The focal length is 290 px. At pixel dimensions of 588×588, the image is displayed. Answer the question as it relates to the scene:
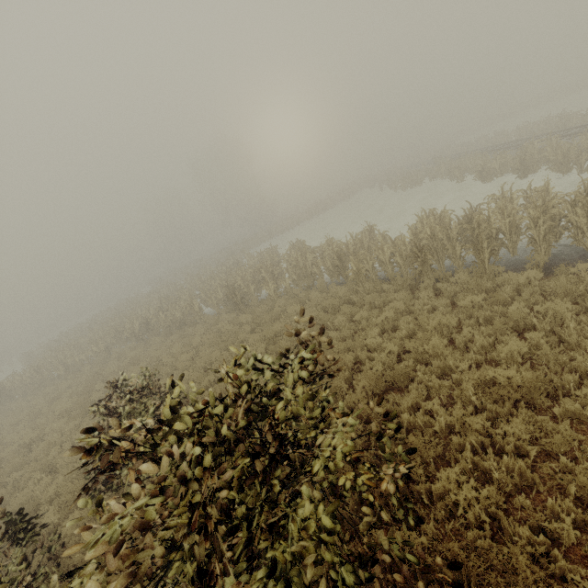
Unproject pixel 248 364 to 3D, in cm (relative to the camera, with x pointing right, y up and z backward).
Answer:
(-61, -94, -395)

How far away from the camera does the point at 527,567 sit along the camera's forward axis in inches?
126

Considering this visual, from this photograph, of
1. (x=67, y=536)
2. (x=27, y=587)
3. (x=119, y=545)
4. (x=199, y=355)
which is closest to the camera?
(x=119, y=545)

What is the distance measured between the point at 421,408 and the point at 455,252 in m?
6.20

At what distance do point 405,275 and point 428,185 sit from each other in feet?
77.1

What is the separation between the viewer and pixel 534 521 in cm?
357

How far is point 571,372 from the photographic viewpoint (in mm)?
5328

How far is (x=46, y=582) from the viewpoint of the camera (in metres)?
5.34

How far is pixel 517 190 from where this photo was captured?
11484 mm

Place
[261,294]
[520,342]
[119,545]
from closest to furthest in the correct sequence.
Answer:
1. [119,545]
2. [520,342]
3. [261,294]

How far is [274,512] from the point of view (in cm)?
288

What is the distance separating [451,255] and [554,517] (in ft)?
29.0

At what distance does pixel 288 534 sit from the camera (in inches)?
104

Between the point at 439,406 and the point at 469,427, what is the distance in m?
0.56

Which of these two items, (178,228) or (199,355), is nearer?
(199,355)

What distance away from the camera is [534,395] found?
4.92 meters

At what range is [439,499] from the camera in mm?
4367

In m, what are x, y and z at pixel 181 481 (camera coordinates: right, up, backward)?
(-1.01, -1.68, -2.63)

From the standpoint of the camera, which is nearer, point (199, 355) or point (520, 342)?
point (520, 342)

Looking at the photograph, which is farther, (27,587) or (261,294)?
(261,294)

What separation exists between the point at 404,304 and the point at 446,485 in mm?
5944

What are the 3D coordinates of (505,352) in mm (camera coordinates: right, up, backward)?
(4192, -1155, -5820)

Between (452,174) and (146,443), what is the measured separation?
26.8m
